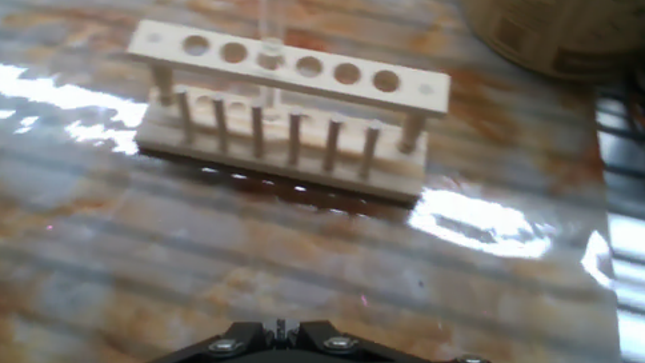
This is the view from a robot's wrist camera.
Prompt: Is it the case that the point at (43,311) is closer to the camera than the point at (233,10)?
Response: Yes

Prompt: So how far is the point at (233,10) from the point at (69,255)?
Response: 28.1 cm

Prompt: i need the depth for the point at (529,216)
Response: 48.7 cm

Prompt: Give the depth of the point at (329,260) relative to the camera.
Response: 45.5 cm

